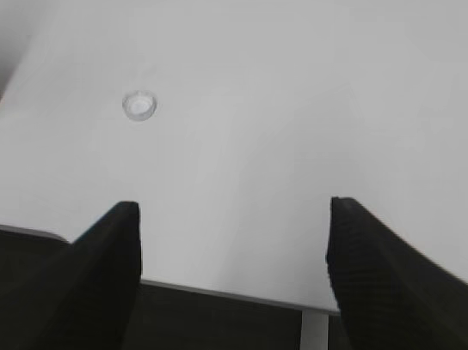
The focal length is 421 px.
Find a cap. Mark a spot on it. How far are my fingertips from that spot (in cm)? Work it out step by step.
Where the fingertips would meet: at (236, 231), depth: about 12.1 cm
Cap: at (139, 106), depth: about 39.9 cm
Ahead = object depth - fingertip depth = 39.9 - 12.1 = 27.8 cm
Right of the fingertips: about -9.5 cm
Down from the fingertips: about -6.1 cm
Straight-line distance = sqrt(ahead^2 + right^2 + down^2) = sqrt(27.8^2 + (-9.5)^2 + (-6.1)^2) = 30.0 cm
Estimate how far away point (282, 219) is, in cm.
35.1
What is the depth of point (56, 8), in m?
0.453
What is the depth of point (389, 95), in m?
0.419
